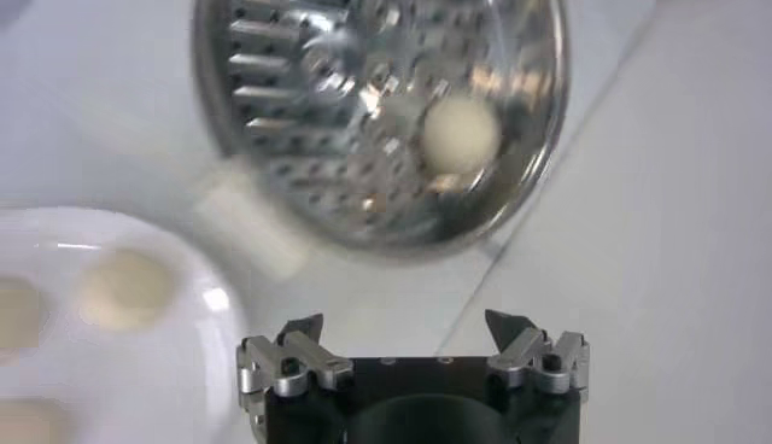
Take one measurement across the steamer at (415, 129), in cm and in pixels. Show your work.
Actual size: about 28.1 cm
Opposite edges: (210, 129), (560, 129)
Size in the image = 560 - 210 = 350 px
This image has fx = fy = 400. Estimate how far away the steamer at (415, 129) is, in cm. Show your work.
Depth = focal length * actual size / size in the image = 400 * 28.1 / 350 = 32.1 cm
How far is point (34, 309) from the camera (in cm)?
37.0
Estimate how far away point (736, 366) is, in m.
0.878
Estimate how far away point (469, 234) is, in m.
0.323
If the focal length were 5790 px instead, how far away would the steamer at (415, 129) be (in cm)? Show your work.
Depth = focal length * actual size / size in the image = 5790 * 28.1 / 350 = 464.9 cm
